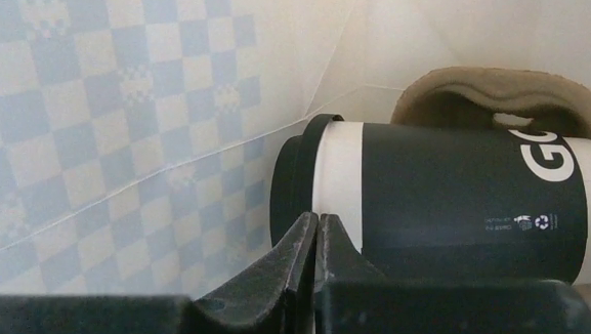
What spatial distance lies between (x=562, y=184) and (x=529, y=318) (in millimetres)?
151

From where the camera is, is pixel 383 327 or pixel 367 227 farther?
pixel 367 227

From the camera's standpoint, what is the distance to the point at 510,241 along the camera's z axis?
0.16 meters

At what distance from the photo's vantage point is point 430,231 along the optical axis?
0.522ft

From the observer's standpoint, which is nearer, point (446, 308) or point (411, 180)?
point (446, 308)

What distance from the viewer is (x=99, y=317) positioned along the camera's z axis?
3.4cm

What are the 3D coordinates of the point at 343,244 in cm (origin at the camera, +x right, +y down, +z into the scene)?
(1.2, 1.9, 11.0)

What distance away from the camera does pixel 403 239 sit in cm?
16.0

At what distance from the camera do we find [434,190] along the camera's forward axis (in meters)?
0.16

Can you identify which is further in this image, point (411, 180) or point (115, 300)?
point (411, 180)

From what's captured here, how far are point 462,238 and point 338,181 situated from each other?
5.0cm

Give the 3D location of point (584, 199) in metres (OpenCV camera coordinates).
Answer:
(0.108, 0.012, 0.155)

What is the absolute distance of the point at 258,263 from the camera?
9.9 cm

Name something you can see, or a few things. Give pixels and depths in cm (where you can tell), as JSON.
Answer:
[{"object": "checkered paper bag", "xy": [49, 128]}, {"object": "pulp carrier", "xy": [469, 92]}, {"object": "takeout coffee", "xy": [459, 200], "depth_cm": 15.9}]

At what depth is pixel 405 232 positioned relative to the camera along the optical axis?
6.30 inches

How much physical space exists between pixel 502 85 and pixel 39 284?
21.8 cm

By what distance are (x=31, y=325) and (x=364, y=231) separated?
0.444 ft

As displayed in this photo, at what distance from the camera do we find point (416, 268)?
16.2 cm
